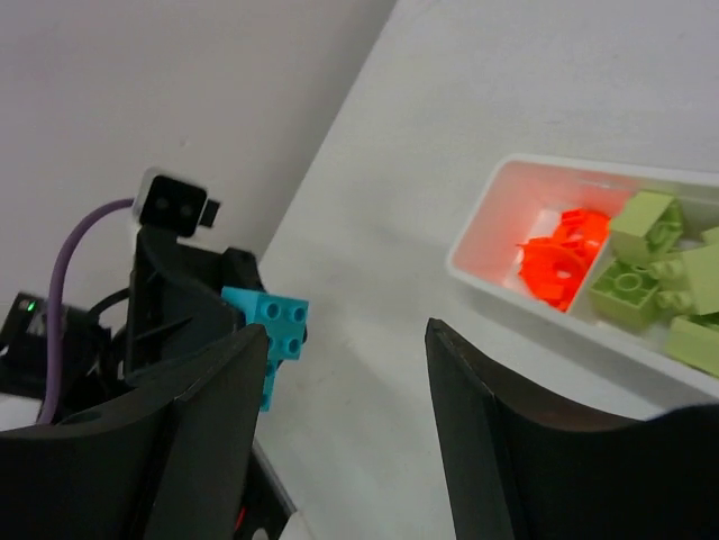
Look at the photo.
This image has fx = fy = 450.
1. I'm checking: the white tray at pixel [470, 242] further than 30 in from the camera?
nope
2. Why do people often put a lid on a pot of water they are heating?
A lid keeps heat in, so the water boils sooner.
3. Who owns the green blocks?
I can't tell from the photo who owns them.
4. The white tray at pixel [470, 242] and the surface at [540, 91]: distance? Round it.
~7 in
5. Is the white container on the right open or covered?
It is open at the top, with no lid on it.
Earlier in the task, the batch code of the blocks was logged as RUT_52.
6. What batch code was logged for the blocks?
RUT_52
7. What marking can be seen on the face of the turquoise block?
Small round studs
